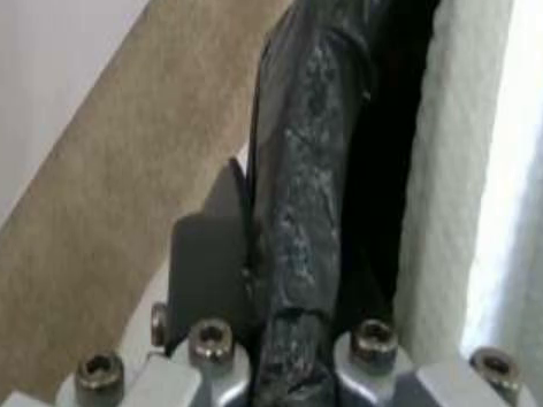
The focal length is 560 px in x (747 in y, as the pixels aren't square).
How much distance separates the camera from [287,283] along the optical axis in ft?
0.348

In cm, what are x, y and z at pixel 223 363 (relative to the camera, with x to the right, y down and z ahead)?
(-0.9, 2.1, 9.8)

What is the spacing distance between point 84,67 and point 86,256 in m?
0.150

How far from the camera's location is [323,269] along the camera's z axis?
4.26 inches

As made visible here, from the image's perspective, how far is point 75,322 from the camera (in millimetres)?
502

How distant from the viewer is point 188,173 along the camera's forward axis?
1.960ft

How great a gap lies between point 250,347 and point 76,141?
51.1cm

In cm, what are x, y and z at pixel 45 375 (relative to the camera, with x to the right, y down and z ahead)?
(-20.1, 11.5, 47.9)

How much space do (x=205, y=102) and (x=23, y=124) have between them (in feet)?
0.701

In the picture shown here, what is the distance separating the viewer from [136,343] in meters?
0.507

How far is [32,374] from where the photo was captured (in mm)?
477

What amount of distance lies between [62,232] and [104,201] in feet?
0.158

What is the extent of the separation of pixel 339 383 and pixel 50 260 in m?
0.472

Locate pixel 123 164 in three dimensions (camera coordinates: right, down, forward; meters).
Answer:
(-0.155, -0.030, 0.577)

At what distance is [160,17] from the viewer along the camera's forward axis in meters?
0.666

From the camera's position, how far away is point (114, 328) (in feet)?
1.674

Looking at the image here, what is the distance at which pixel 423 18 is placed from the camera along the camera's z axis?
0.463ft
